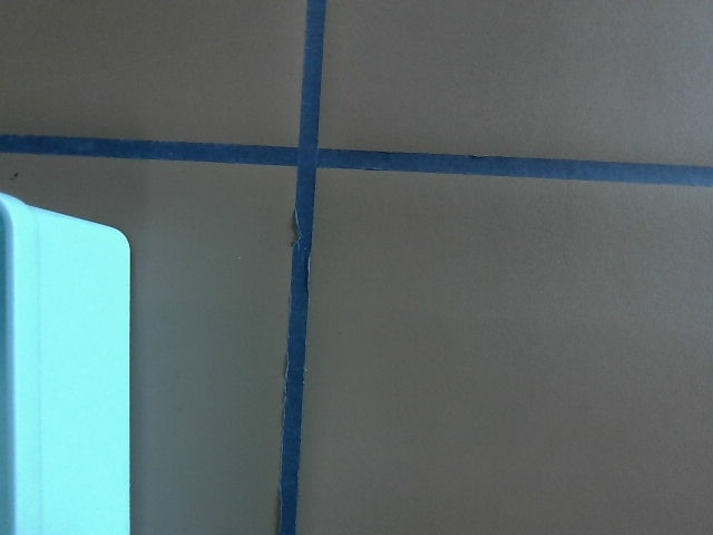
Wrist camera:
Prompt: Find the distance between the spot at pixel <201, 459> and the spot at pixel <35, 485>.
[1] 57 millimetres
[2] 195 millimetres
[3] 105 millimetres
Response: 3

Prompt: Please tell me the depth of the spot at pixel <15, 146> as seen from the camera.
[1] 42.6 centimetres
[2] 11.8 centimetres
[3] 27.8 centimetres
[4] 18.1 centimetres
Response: 3

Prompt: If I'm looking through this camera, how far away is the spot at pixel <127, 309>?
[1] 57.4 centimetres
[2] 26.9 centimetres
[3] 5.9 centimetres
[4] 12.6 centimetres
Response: 2

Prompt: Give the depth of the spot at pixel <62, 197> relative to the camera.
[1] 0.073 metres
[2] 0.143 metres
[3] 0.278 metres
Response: 3

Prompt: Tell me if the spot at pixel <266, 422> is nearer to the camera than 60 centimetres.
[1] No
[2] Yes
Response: 2

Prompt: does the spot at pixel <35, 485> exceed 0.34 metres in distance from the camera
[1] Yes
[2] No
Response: 2

